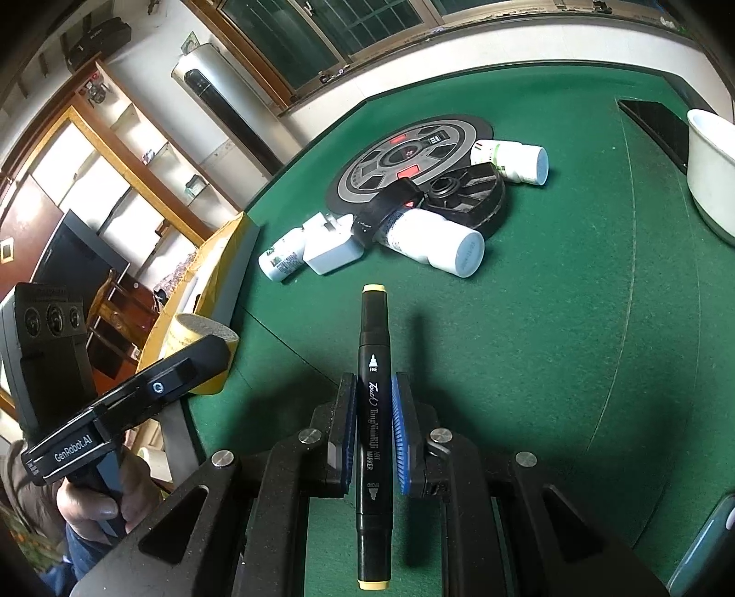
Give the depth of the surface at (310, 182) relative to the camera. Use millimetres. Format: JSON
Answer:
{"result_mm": 435}
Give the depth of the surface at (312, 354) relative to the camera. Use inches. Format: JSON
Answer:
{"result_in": 8}
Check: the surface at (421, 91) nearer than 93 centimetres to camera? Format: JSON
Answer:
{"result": true}
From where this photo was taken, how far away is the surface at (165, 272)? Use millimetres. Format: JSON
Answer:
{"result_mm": 1725}
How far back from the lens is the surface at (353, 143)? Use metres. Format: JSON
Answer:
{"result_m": 0.46}
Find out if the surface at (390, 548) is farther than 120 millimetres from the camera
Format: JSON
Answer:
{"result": false}
